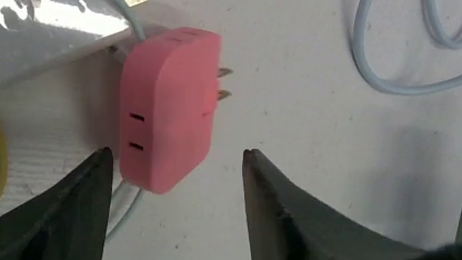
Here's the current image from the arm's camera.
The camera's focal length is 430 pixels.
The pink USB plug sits 0.9 inches from the gripper's fingertips.
